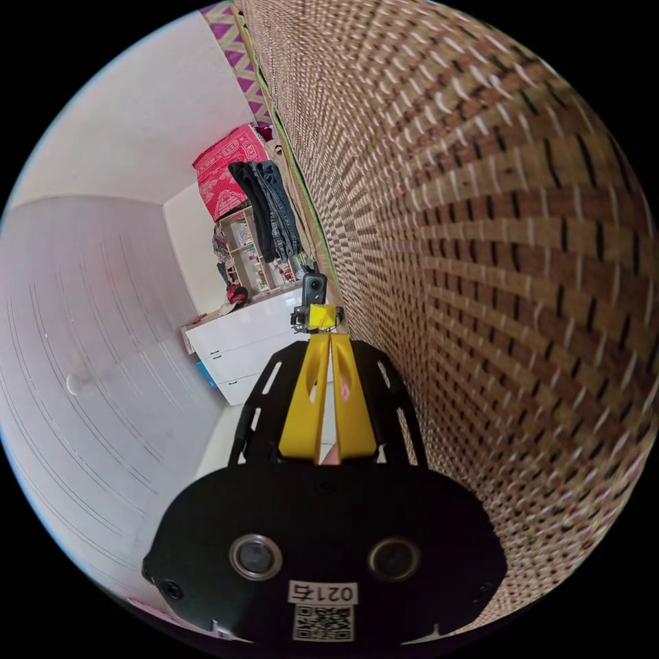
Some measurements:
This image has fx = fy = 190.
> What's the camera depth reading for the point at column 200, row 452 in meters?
2.05 m
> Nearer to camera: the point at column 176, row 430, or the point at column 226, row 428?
The point at column 176, row 430
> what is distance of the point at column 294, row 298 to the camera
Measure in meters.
2.35 m
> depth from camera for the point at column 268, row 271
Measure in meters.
2.64 m
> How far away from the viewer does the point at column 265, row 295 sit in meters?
2.51 m
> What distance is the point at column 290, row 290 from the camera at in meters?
2.36 m
